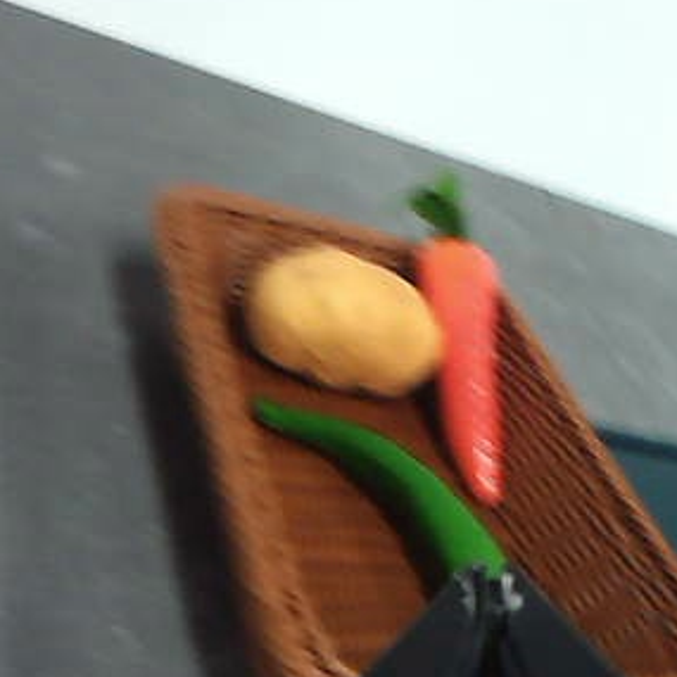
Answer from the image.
1. The carrot never gets reached by a sideways scan starting at the image centre if the scan goes which way, left or right?
Left
2. In the camera image, which way should you not move to go from the potato toward the carrot, left or right?
Left
3. Which of the carrot or the pepper @ 390,485 has the larger y coordinate if y increases upward in the image?
The carrot
4. Which of the pepper @ 390,485 or the carrot sits with a smaller gap to the image's lower border?
The pepper
